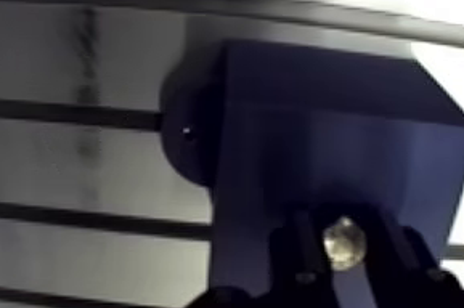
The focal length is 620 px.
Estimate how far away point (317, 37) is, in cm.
22.9
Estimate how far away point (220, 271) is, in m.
0.19
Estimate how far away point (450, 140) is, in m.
0.17
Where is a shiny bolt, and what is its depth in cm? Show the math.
Pixel: (344, 236)
Endpoints: (336, 222), (354, 265)
Size in the image = sqrt((354 - 336)**2 + (265 - 222)**2) = 47 px
True size ~ 1.4 cm
Distance = focal length * true size / size in the image = 620 * 1.4 / 47 = 18.5 cm
